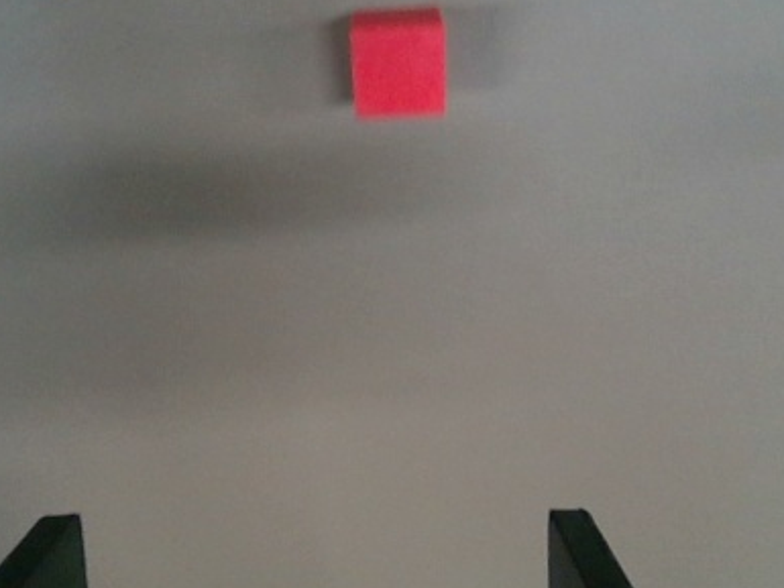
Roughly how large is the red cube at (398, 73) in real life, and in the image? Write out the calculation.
Actual size ~ 4.2 cm
Edges: (398, 11), (398, 116)
Apparent size = 116 - 11 = 105 px
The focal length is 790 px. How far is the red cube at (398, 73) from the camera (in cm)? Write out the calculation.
Depth = focal length * actual size / apparent size = 790 * 4.2 / 105 = 31.6 cm
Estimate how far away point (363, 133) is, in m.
0.344
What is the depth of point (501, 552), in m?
0.463
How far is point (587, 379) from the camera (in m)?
0.402
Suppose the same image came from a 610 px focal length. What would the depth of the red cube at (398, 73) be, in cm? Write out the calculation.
Depth = focal length * actual size / apparent size = 610 * 4.2 / 105 = 24.4 cm
